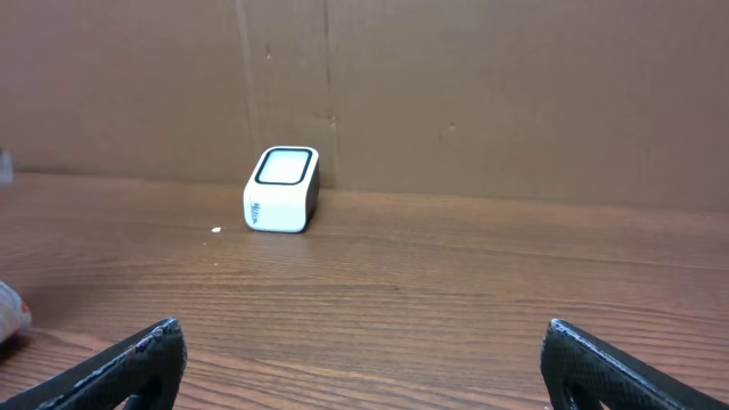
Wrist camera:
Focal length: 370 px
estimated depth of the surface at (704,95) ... 50.5 cm.
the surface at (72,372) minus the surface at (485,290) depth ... -33.4 cm.
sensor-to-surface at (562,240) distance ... 48.9 cm.
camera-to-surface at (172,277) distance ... 42.9 cm.
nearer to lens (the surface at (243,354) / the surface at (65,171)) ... The surface at (243,354).
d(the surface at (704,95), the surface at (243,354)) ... 66.8 cm.
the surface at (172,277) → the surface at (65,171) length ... 54.7 cm.
